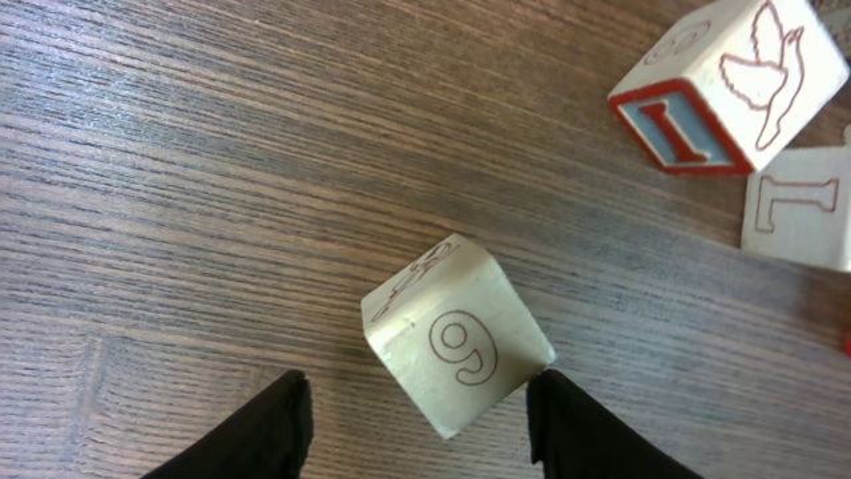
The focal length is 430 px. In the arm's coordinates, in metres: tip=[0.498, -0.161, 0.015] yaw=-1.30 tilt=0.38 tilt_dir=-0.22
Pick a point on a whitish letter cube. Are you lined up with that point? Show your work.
Whitish letter cube: pixel (459, 343)
Going straight down, the gripper lands at: (423, 393)
Offset right in the image ≈ 0.006 m
Offset up in the image ≈ 0.014 m
Image right, in the arm's axes = (cos(yaw), sin(yaw)) = (cos(-1.30), sin(-1.30)) = (0.267, -0.964)
Image up, in the arm's axes = (-sin(yaw), cos(yaw)) = (0.964, 0.267)
Move = offset right * image right + offset up * image up = 0.006 * (0.267, -0.964) + 0.014 * (0.964, 0.267) = (0.015, -0.002) m
Goal = tip + move = (0.498, -0.161) + (0.015, -0.002) = (0.513, -0.163) m
Distance to move = sqrt(0.015^2 + (-0.002)^2) = 0.015 m
Lined up (within 0.02 m)? 0.015 < 0.02, so yes
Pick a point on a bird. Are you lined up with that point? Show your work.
Bird: pixel (763, 80)
Going straight down, the gripper lands at: (423, 393)
Offset right in the image ≈ 0.071 m
Offset up in the image ≈ 0.069 m
Image right, in the arm's axes = (cos(yaw), sin(yaw)) = (cos(-1.30), sin(-1.30)) = (0.267, -0.964)
Image up, in the arm's axes = (-sin(yaw), cos(yaw)) = (0.964, 0.267)
Move = offset right * image right + offset up * image up = 0.071 * (0.267, -0.964) + 0.069 * (0.964, 0.267) = (0.085, -0.050) m
Goal = tip + move = (0.498, -0.161) + (0.085, -0.050) = (0.583, -0.211) m
Distance to move = sqrt(0.085^2 + (-0.050)^2) = 0.099 m
Lined up (within 0.02 m)? 0.099 >= 0.02, so no
